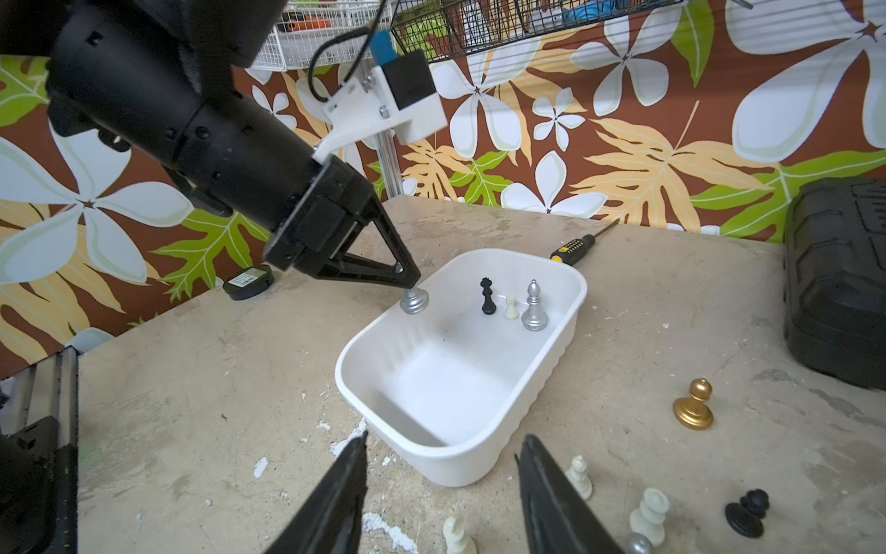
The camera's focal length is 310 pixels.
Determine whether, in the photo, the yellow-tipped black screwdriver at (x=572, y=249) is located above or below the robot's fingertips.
above

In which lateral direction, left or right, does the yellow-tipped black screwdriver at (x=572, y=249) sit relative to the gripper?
right

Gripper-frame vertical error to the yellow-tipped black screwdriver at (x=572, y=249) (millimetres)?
down 78

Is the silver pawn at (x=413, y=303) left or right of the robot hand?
left

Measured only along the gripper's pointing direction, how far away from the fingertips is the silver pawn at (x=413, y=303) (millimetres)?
160

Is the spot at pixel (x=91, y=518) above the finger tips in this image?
no

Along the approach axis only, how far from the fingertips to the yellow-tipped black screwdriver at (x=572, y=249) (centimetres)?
34.9

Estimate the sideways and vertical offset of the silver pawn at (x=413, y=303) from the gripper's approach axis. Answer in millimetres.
left 25, down 47

